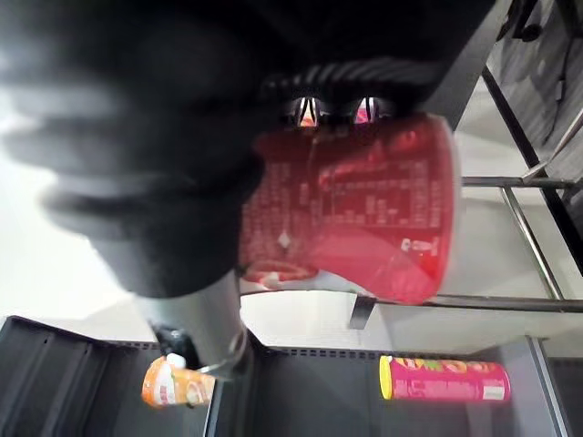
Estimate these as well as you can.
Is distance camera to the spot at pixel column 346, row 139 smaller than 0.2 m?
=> yes
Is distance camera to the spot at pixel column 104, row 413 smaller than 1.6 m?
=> yes
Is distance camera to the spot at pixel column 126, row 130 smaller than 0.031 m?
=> no
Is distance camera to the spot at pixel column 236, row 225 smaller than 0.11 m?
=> yes
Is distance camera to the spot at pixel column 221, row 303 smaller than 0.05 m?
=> no
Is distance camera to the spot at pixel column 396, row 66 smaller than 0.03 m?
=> no
